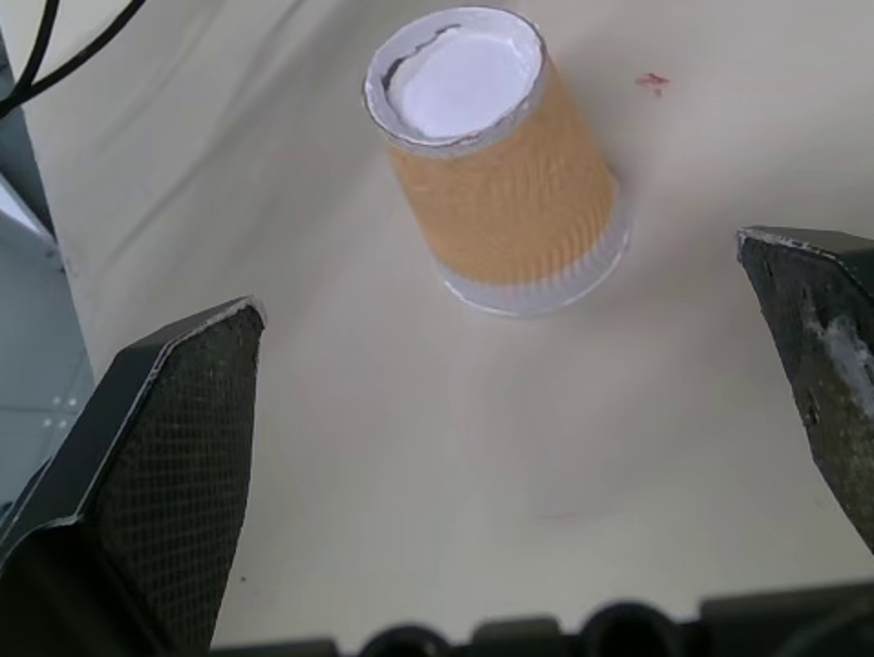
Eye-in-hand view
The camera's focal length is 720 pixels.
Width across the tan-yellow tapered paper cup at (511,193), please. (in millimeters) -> 56
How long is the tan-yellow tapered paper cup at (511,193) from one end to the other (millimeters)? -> 102
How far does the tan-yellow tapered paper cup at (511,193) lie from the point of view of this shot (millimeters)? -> 202
